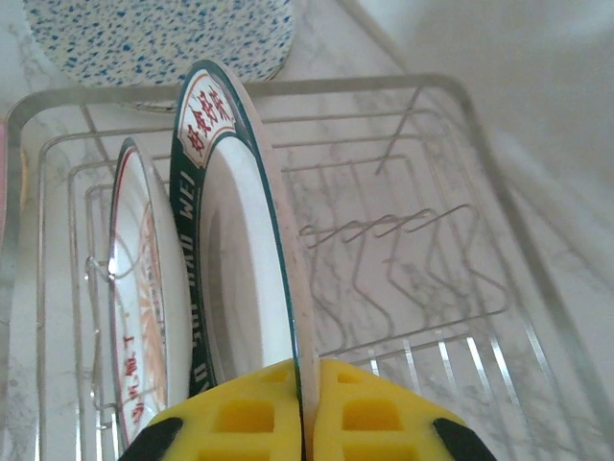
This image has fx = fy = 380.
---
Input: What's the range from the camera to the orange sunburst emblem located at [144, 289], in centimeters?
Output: Roughly 22.7 centimeters
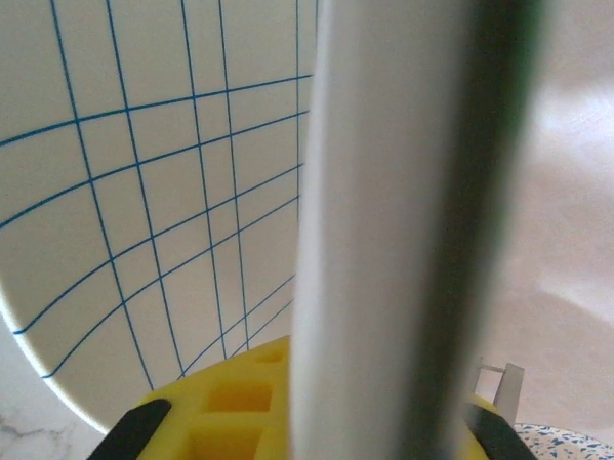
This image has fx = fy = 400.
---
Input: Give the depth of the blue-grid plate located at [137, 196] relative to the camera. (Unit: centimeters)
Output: Roughly 9.4 centimeters
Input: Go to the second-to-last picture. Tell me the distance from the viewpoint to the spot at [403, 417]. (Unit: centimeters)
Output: Roughly 6.5 centimeters
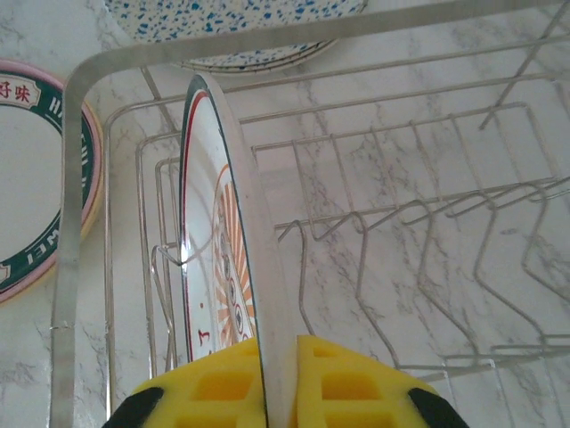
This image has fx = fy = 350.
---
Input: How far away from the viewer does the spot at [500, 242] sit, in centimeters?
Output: Roughly 25.8 centimeters
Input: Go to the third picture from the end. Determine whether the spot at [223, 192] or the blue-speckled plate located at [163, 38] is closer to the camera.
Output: The spot at [223, 192]
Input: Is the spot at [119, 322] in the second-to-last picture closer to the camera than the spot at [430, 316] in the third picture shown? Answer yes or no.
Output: Yes
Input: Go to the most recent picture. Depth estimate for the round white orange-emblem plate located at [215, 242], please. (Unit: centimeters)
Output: Roughly 17.6 centimeters
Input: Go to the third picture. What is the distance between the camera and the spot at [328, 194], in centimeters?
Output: Roughly 27.0 centimeters
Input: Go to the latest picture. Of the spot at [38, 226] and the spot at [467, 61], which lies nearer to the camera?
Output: The spot at [38, 226]
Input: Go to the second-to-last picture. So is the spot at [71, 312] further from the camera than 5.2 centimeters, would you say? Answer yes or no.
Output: Yes
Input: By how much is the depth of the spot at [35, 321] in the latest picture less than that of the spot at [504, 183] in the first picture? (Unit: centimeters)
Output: 16.2 centimeters
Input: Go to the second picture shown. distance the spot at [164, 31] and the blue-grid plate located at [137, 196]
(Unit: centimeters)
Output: Roughly 3.9 centimeters
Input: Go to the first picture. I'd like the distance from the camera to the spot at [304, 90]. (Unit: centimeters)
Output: Roughly 39.5 centimeters
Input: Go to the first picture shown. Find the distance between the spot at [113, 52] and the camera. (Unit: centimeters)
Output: Roughly 35.0 centimeters
